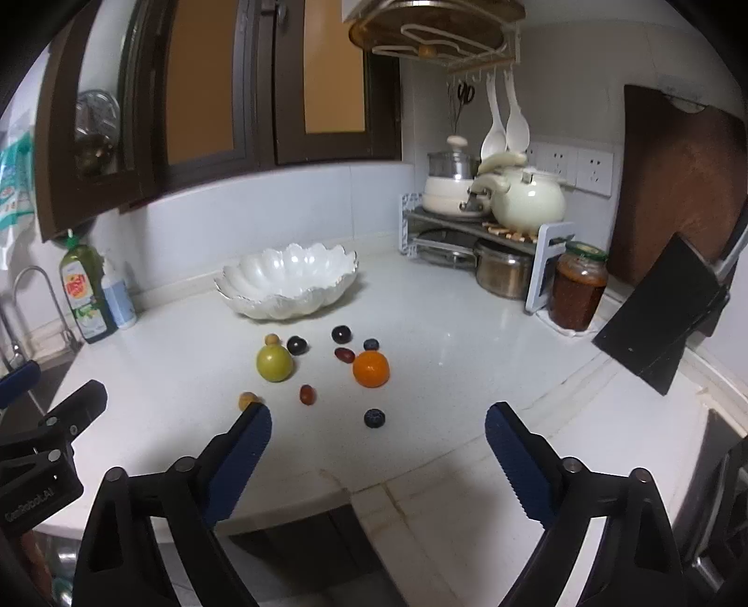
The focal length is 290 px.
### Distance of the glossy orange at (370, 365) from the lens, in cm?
Its depth is about 33.5 cm.

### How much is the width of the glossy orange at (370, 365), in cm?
I'd put it at 4.4 cm.

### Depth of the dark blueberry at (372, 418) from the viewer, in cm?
The dark blueberry at (372, 418) sits about 28.8 cm away.

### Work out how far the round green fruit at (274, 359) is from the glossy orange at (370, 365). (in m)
Around 0.119 m.

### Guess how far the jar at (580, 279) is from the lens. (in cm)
38.1 cm or so.

